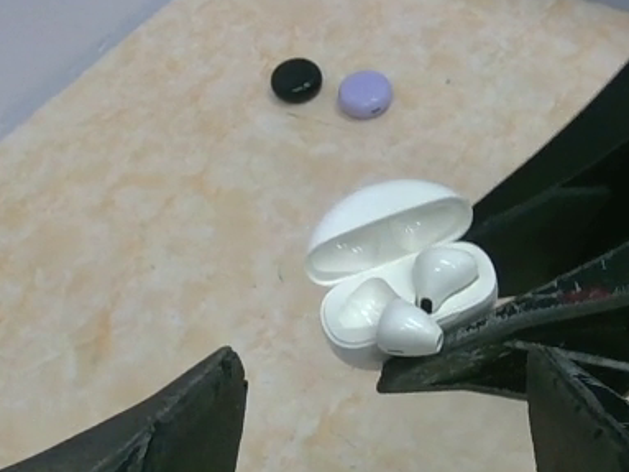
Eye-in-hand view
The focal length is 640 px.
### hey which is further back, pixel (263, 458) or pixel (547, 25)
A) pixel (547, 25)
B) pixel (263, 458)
A

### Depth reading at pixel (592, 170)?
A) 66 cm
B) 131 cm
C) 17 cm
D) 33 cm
C

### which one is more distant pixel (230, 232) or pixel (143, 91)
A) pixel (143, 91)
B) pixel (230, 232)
A

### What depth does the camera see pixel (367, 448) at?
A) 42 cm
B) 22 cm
A

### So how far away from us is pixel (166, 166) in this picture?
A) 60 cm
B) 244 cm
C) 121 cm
A

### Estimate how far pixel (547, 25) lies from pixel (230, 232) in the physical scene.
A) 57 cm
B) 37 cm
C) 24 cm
B

